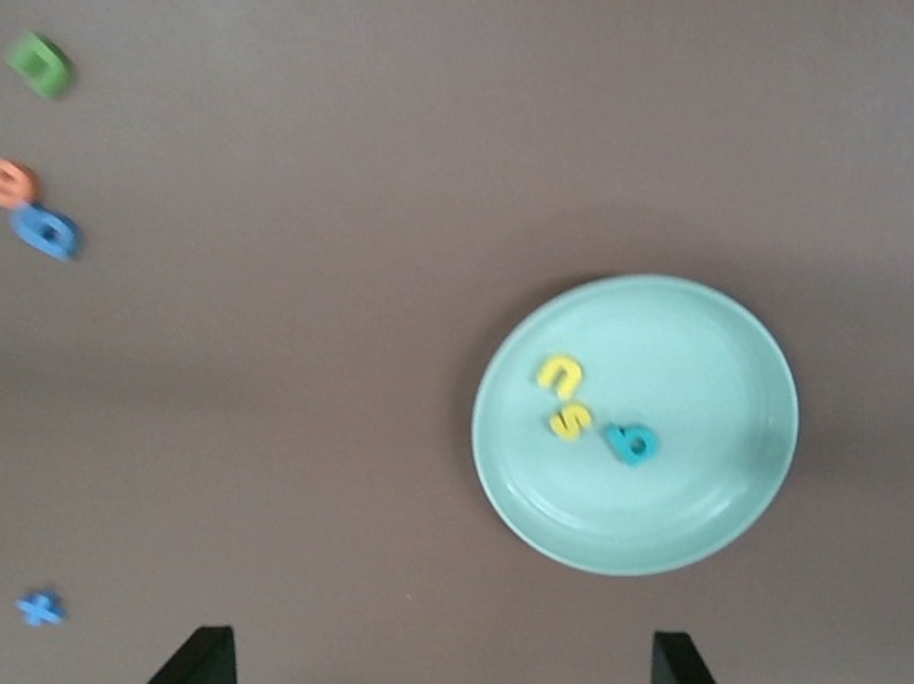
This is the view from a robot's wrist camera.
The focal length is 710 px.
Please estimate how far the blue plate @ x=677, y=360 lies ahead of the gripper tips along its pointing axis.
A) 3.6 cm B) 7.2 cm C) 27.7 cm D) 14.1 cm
C
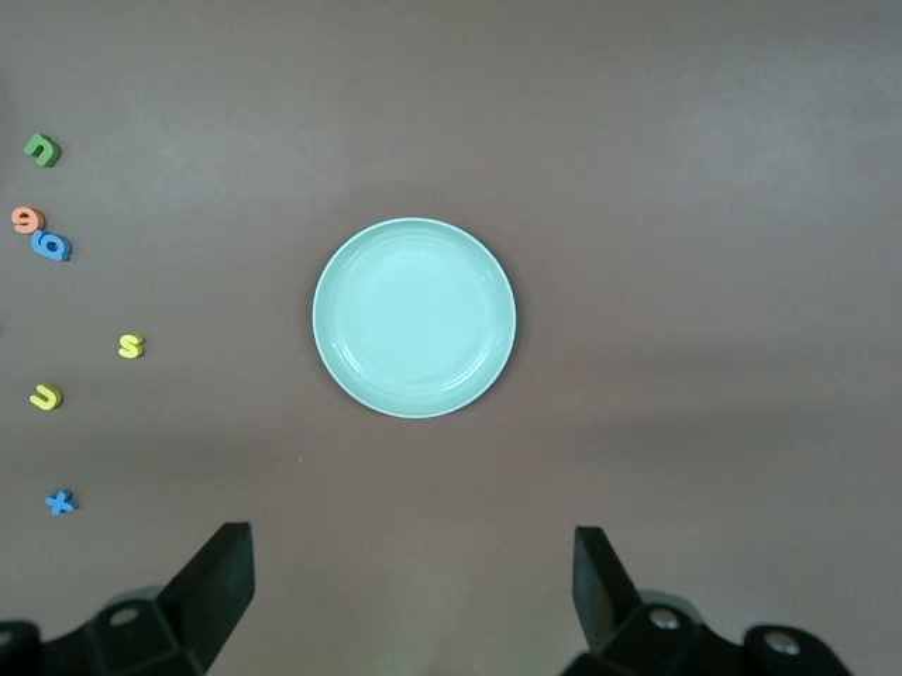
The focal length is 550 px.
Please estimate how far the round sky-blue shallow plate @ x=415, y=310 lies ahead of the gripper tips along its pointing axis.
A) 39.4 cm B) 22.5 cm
A
